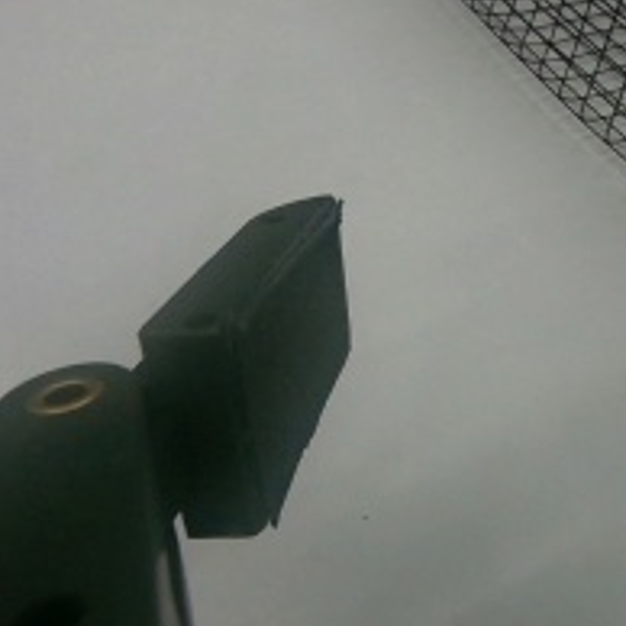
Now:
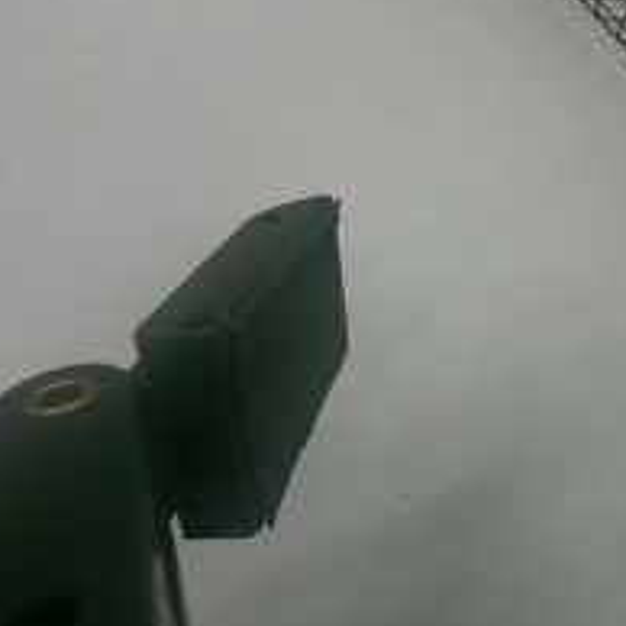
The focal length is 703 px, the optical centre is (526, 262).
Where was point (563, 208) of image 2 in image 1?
[531, 284]
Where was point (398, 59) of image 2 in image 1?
[375, 154]
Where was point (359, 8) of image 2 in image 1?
[338, 107]
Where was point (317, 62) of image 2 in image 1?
[300, 164]
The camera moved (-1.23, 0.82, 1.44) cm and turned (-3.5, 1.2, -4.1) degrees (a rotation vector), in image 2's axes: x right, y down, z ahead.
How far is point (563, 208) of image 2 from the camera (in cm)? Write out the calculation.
Same point in image 1: (531, 284)
Lens distortion: small
With the camera's turn undone = (531, 284) rotated by (3.5, -1.2, 4.1) degrees = (516, 241)
Parallax in x = 516 − 563 = -47 px
Pixels from centre = 516 − 526 = -10 px
Depth = (focal length × move right − pixels from centre × move ahead) / parallax = (703 × (-1.23) − (-10) × 1.44) / (-47) = (-864.69 − (-14.4)) / (-47) = -850.29 / (-47) = 18.1 cm
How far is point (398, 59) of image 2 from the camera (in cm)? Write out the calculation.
Same point in image 1: (375, 154)
Lens distortion: small
With the camera's turn undone = (375, 154) rotated by (3.5, -1.2, 4.1) degrees = (367, 98)
Parallax in y = 98 − 59 = 39 px
Pixels from centre = 98 − 262 = -164 px
Depth = (focal length × move down − pixels from centre × move ahead) / parallax = (703 × 0.82 − (-164) × 1.44) / 39 = (576.46 − (-236.16)) / 39 = 812.62 / 39 = 20.8 cm
